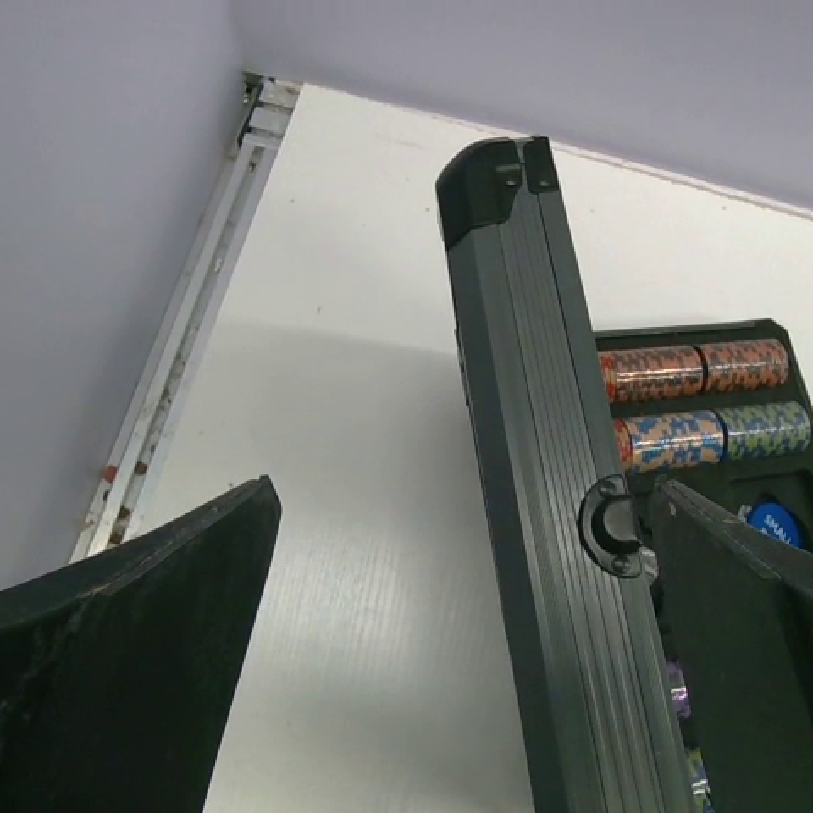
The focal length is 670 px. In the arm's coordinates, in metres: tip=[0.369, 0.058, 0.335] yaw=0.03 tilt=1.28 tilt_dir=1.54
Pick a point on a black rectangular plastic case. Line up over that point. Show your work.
Black rectangular plastic case: pixel (605, 741)
Where the gripper would land: (392, 628)
Gap right in the image ~ 0.056 m
Gap up in the image ~ -0.056 m
Image right, in the arm's axes = (cos(yaw), sin(yaw)) = (cos(0.03), sin(0.03)) = (1.000, 0.030)
Image up, in the arm's axes = (-sin(yaw), cos(yaw)) = (-0.030, 1.000)
Move = gap right * image right + gap up * image up = 0.056 * (1.000, 0.030) + (-0.056) * (-0.030, 1.000) = (0.058, -0.054) m
New position = tip + move = (0.369, 0.058) + (0.058, -0.054) = (0.427, 0.004) m
Length of the move = sqrt(0.058**2 + (-0.054)**2) = 0.079 m
Lined up already (within 0.02 m)? 0.079 >= 0.02, so no
